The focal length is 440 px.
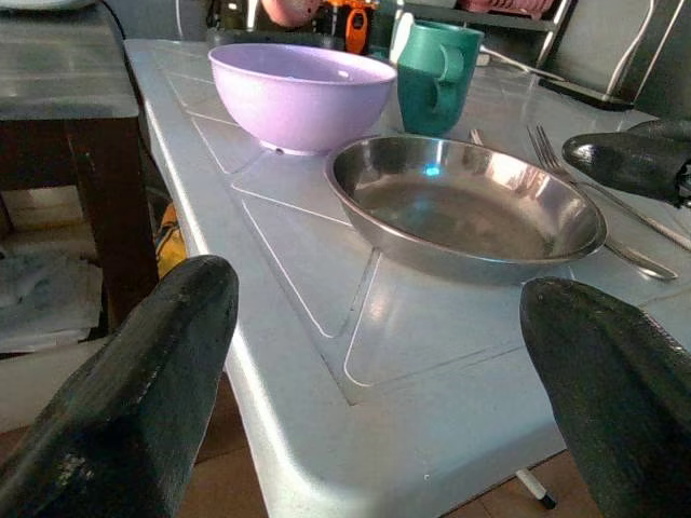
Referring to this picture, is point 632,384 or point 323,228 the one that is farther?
point 323,228

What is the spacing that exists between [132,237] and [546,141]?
0.445 meters

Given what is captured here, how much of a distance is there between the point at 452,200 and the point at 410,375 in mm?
165

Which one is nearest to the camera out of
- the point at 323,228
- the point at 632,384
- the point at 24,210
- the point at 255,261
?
the point at 632,384

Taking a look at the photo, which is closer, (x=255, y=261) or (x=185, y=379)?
(x=185, y=379)

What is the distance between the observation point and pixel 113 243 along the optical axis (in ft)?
1.610

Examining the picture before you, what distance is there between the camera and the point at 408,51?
376 mm

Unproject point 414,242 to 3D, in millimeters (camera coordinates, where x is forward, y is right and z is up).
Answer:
(199, 29, 8)

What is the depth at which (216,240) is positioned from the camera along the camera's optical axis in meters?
0.233

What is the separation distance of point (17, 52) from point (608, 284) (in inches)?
24.23

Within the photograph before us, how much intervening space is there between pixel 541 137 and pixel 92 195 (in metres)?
0.447

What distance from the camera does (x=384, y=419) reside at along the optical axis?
15.2 cm

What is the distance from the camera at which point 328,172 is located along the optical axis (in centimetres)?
24.9

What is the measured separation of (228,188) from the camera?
0.928 feet

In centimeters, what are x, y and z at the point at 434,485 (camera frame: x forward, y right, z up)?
(14.0, 2.7, -7.2)

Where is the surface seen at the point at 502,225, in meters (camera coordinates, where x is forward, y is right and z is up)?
(0.288, 0.099, 0.022)

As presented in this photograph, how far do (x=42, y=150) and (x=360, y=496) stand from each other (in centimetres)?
43.3

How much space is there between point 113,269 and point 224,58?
30.1cm

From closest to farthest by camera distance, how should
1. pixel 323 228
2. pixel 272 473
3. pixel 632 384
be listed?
pixel 632 384
pixel 272 473
pixel 323 228

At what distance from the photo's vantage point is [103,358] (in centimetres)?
6.3

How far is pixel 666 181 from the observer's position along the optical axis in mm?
210

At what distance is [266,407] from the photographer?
152mm
